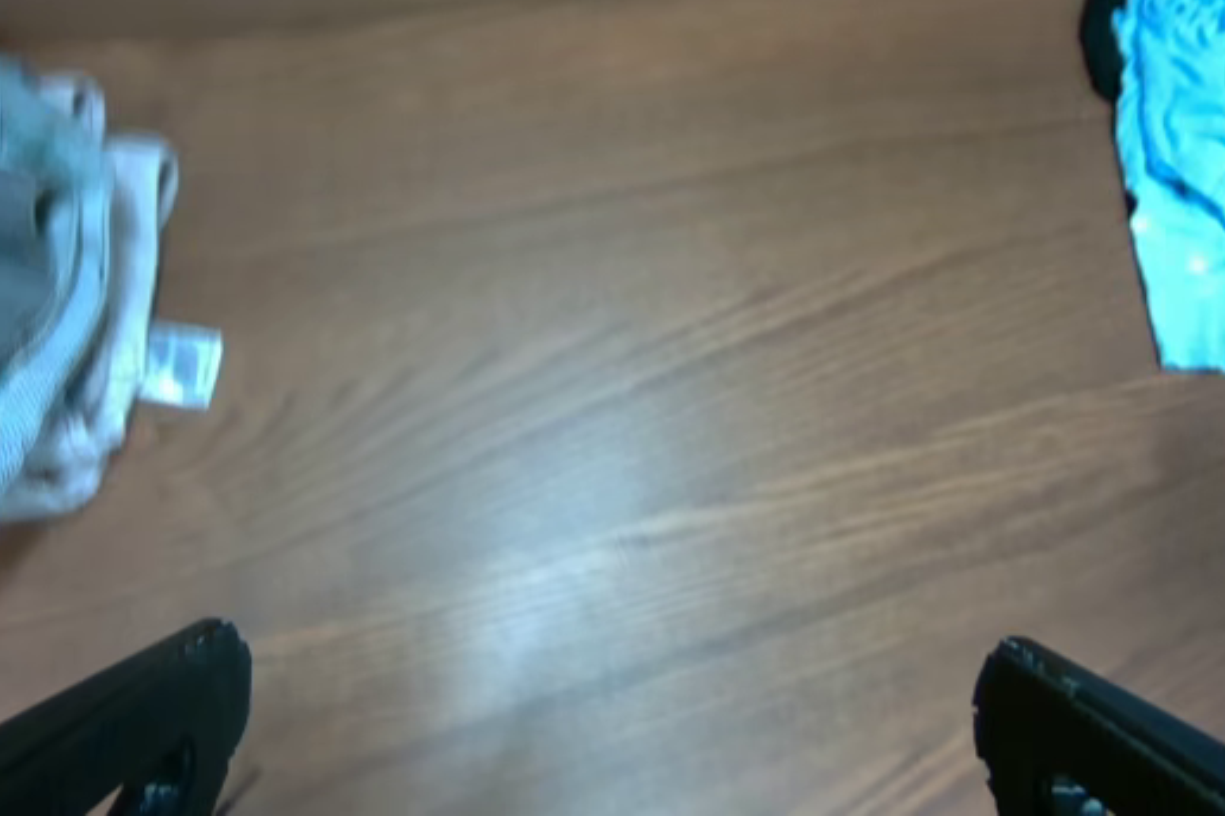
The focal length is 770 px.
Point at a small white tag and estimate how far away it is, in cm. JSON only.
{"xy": [183, 349], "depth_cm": 41.4}
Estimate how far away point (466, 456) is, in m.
0.430
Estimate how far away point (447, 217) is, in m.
0.476
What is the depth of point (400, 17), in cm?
51.8
